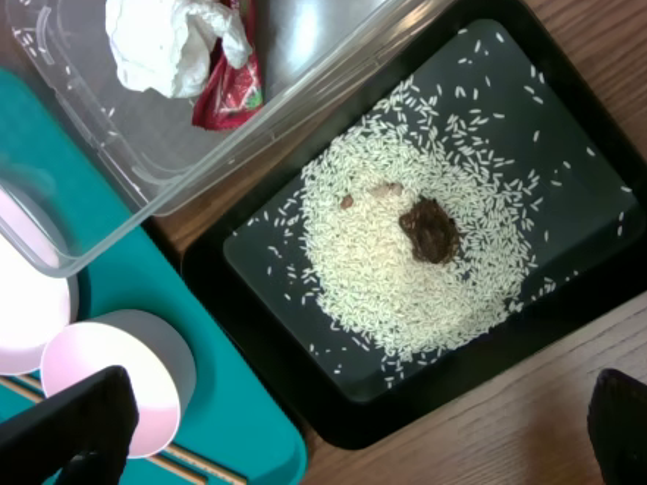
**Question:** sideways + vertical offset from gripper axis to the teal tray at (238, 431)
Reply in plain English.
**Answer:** The sideways and vertical offset from the gripper's axis to the teal tray is 0.105 m left and 0.263 m down.

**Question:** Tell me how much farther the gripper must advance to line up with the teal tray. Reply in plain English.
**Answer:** The gripper's remaining advance to be level with the teal tray is 0.222 m.

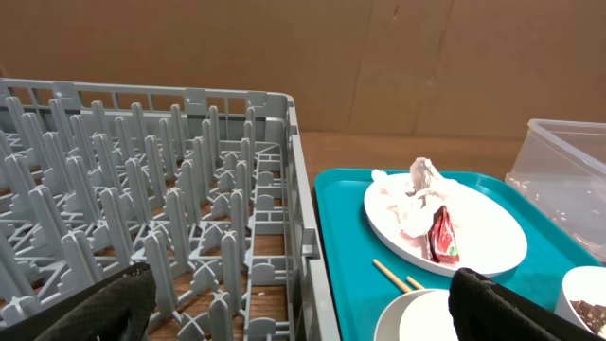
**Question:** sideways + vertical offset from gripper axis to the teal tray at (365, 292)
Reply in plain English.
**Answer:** The sideways and vertical offset from the gripper's axis to the teal tray is 0.059 m right and 0.160 m down.

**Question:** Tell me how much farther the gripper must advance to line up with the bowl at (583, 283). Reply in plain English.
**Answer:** The gripper's remaining advance to be level with the bowl at (583, 283) is 0.135 m.

